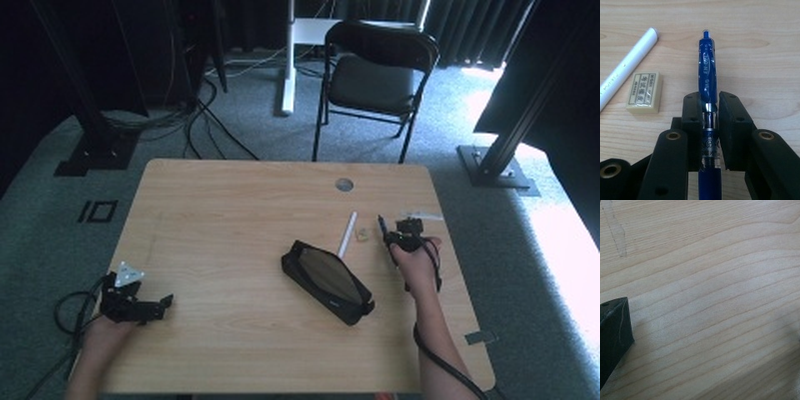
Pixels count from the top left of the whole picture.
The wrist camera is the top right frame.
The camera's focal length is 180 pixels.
**Along the viewing direction, how far away is the blue pen @ (708,79)? Round it.**
10cm

**The eraser @ (644,92) less wide than 4cm? Answer yes or no.**
Yes

